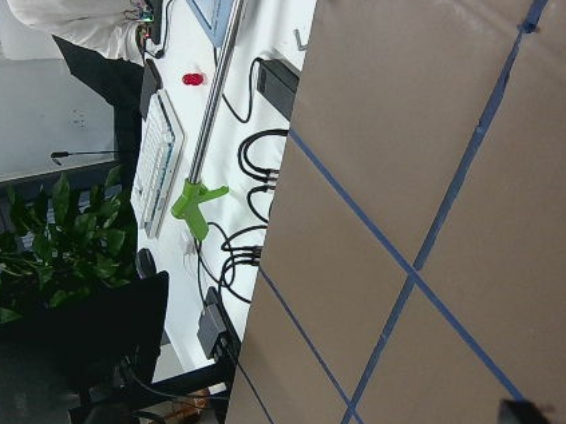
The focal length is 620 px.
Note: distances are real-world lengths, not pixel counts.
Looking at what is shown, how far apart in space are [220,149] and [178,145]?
19.1cm

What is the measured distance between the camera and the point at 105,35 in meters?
1.678

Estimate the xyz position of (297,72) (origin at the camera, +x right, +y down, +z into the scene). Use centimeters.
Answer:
(1.9, -18.5, 82.3)

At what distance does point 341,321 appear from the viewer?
0.727 meters

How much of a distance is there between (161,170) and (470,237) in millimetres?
918

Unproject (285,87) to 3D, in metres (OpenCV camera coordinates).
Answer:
(0.003, -0.162, 0.805)

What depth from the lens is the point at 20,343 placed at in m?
0.983

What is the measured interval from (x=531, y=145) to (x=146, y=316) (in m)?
0.819

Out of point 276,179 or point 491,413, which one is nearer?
point 491,413

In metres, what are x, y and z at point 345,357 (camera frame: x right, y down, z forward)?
(0.073, 0.171, 0.737)

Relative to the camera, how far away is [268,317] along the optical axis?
2.972ft

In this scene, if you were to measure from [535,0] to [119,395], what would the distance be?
1028 millimetres

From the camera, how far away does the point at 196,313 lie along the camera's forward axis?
140.5cm

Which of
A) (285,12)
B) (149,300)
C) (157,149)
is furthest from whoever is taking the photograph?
(157,149)

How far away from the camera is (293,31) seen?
80.5cm

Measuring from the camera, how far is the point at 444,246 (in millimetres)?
546

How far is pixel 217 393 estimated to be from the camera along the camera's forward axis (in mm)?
1263

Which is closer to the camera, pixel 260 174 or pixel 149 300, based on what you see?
pixel 260 174

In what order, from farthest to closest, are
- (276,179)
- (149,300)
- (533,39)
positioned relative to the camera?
1. (149,300)
2. (276,179)
3. (533,39)

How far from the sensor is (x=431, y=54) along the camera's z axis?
1.663ft

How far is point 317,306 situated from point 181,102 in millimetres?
599

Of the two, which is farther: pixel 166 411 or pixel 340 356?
pixel 166 411

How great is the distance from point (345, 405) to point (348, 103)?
0.371 meters
